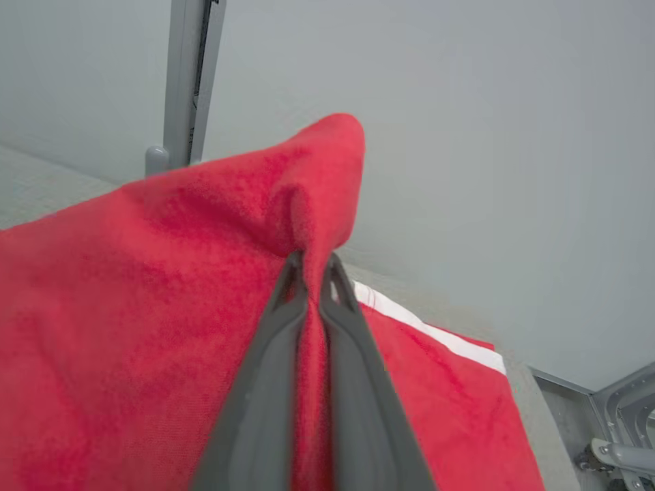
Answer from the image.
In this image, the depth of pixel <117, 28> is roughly 0.42 metres.
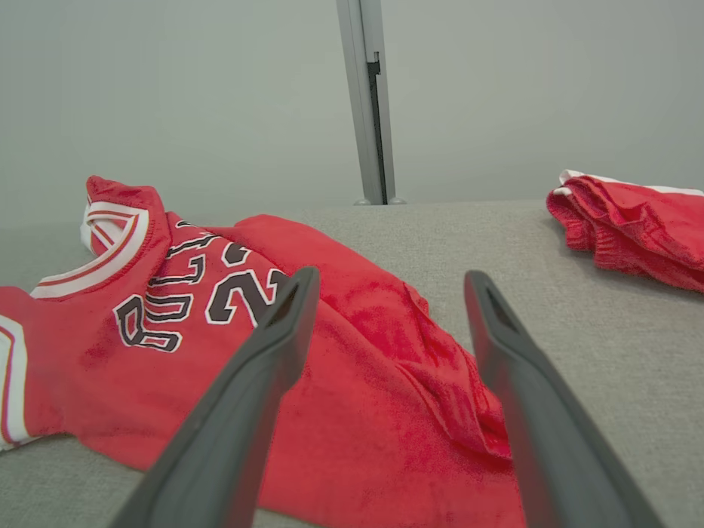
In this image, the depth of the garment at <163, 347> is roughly 0.25 metres.
